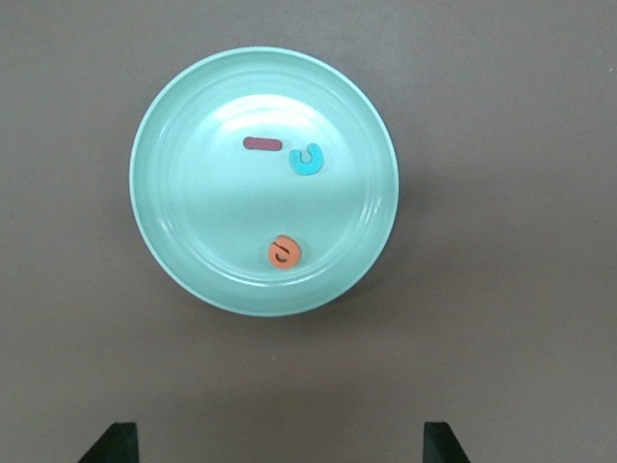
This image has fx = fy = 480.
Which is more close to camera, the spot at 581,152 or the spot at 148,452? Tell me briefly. Going with the spot at 581,152.
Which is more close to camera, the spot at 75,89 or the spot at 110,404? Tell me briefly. Going with the spot at 75,89.
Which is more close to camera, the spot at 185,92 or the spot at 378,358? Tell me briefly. Going with the spot at 185,92.
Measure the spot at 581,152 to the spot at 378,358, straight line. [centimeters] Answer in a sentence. I get 23.1 cm.
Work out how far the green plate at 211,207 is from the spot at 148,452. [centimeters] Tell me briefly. Somewhere around 23.7 cm.
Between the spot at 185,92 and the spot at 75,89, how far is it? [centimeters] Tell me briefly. Close to 8.7 cm.
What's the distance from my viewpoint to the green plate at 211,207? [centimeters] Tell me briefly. About 37.8 cm.
